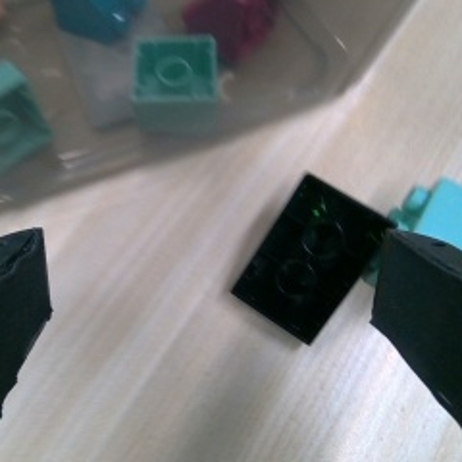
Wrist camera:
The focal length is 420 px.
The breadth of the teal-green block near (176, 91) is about 1.2 in.
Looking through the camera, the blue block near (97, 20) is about 7.5 in away.
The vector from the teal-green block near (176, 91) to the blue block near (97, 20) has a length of 2.6 in.
